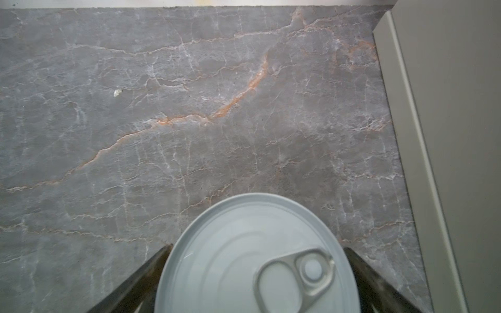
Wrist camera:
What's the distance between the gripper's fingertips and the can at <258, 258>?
Roughly 0.027 m.
